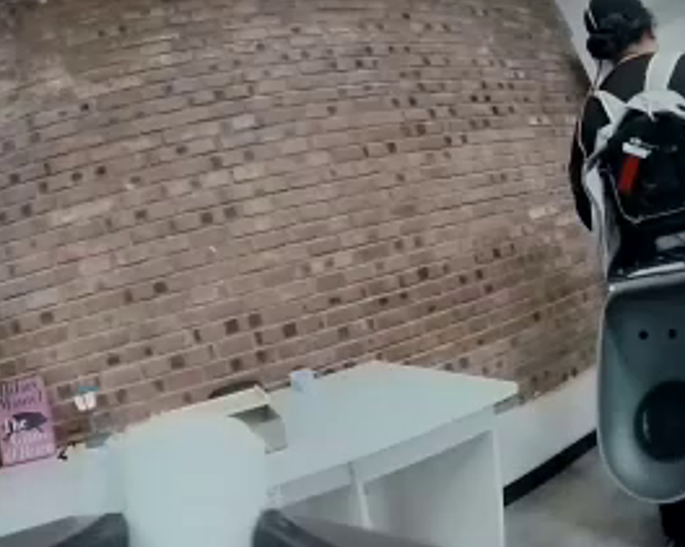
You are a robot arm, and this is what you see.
In this image, the depth of point (x=203, y=104) is roughly 4.0 feet.
In this image, the depth of point (x=24, y=193) is roughly 3.1 feet.
In this image, the depth of point (x=439, y=278) is roughly 5.0 feet.
In this image, the depth of point (x=403, y=115) is roughly 5.1 feet.
In this image, the depth of point (x=190, y=465) is roughly 0.3 feet.
